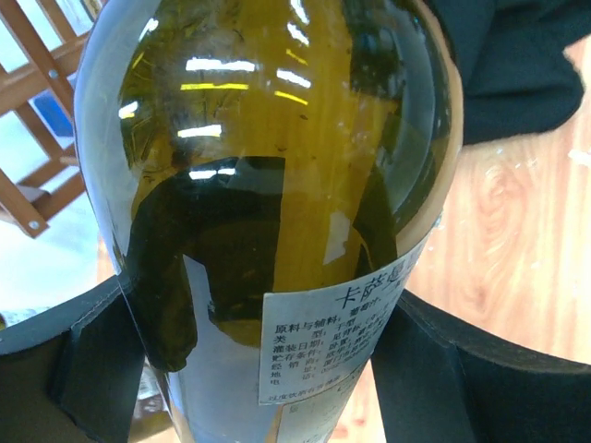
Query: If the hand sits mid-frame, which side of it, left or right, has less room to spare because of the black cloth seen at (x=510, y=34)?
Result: right
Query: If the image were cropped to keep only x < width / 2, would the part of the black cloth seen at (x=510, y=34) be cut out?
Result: yes
